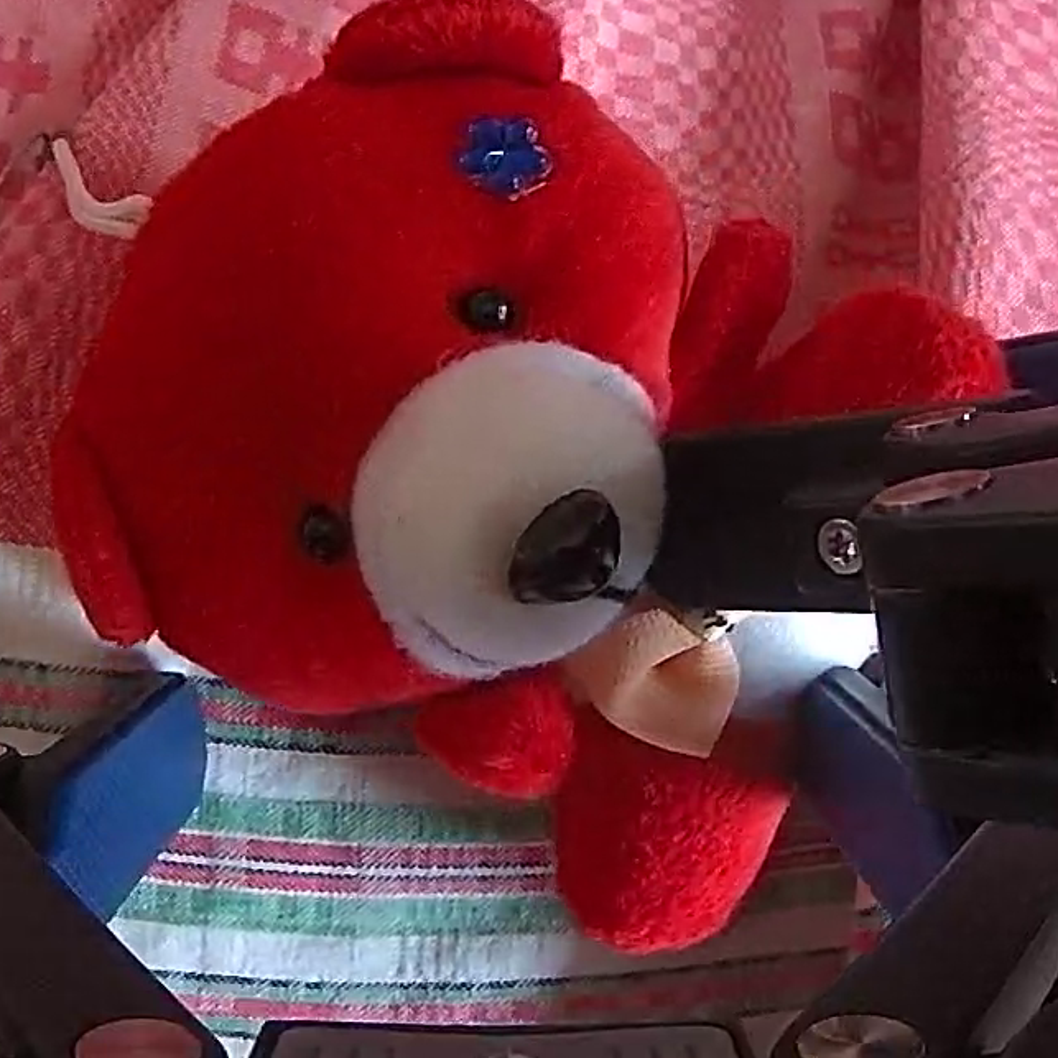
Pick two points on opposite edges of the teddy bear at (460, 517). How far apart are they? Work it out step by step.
Actual size ≈ 6.9 cm
Edges: (342, 712), (668, 179)
Apparent size = √((668 − 342)² + (712 − 179)²) = 625 px
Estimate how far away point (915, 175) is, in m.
0.20
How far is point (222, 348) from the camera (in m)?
0.13
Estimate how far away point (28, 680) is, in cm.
14.7
